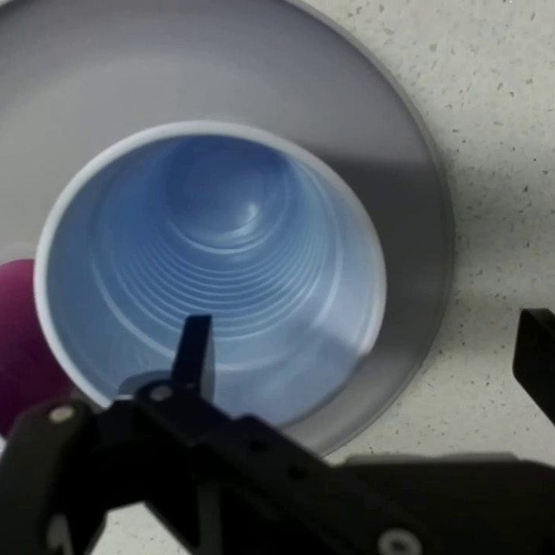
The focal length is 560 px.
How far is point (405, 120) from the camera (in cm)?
24.3
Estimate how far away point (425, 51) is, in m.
0.239
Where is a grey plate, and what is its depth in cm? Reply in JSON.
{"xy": [60, 74], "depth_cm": 23.6}
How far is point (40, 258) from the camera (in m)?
0.142
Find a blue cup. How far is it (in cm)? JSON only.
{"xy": [208, 222], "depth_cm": 26.5}
